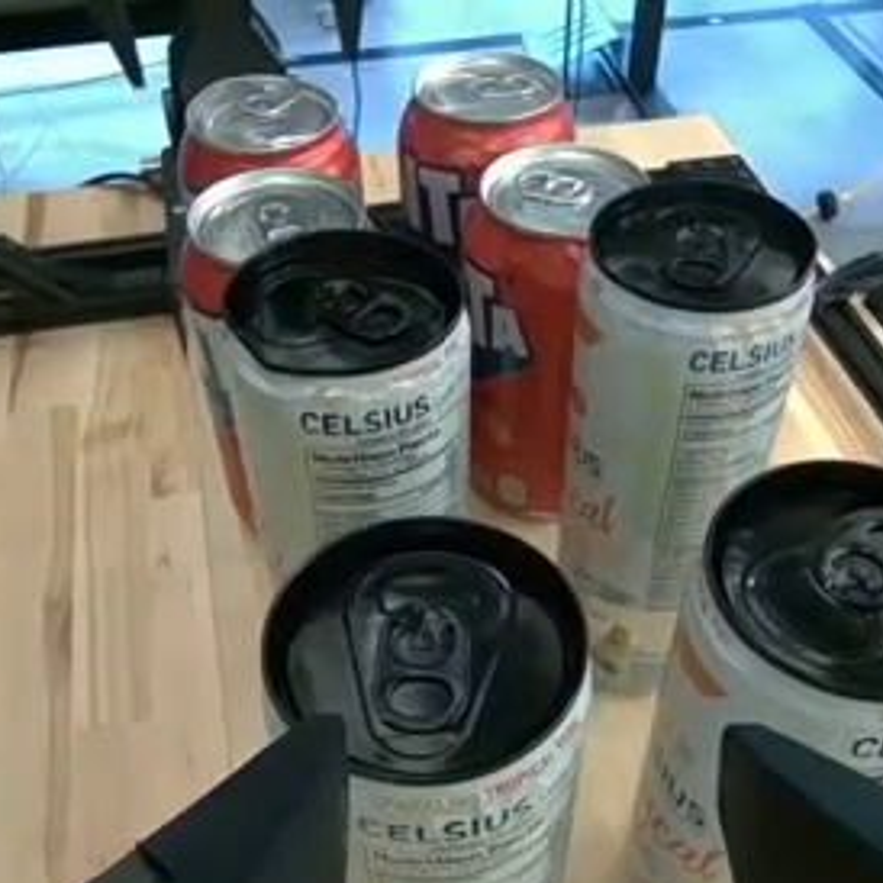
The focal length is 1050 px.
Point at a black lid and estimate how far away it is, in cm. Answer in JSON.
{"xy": [339, 304], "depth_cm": 23.6}
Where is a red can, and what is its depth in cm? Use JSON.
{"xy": [485, 111], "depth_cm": 35.9}
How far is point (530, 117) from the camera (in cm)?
35.9
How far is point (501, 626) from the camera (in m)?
0.18
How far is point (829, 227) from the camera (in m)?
2.34
